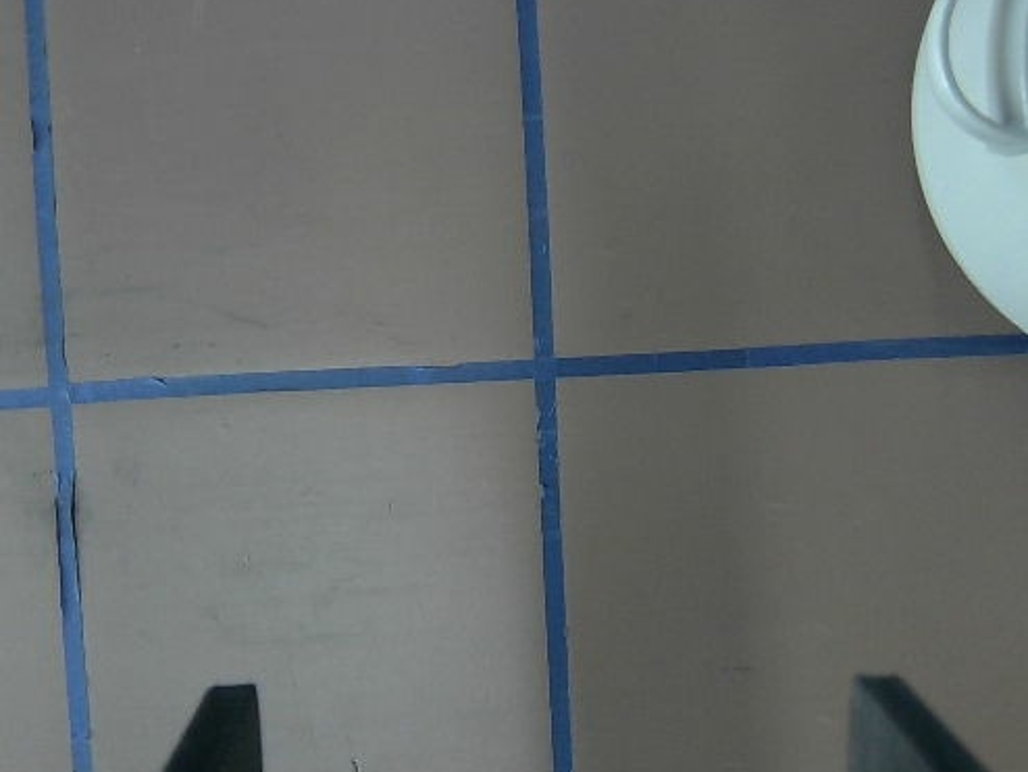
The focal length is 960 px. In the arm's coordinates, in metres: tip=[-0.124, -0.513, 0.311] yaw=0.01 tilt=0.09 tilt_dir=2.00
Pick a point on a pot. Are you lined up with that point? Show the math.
Pot: pixel (1008, 165)
Going straight down, the gripper lands at: (522, 462)
Gap right in the image ≈ 0.181 m
Gap up in the image ≈ 0.124 m
Image right, in the arm's axes = (cos(yaw), sin(yaw)) = (cos(0.01), sin(0.01)) = (1.000, 0.010)
Image up, in the arm's axes = (-sin(yaw), cos(yaw)) = (-0.010, 1.000)
Move = gap right × image right + gap up × image up = 0.181 × (1.000, 0.010) + 0.124 × (-0.010, 1.000) = (0.180, 0.126) m
Goal = tip + move = (-0.124, -0.513) + (0.180, 0.126) = (0.056, -0.387) m
Distance to move = √(0.180² + 0.126²) = 0.220 m
Lined up (within 0.02 m)? 0.220 ≥ 0.02, so no
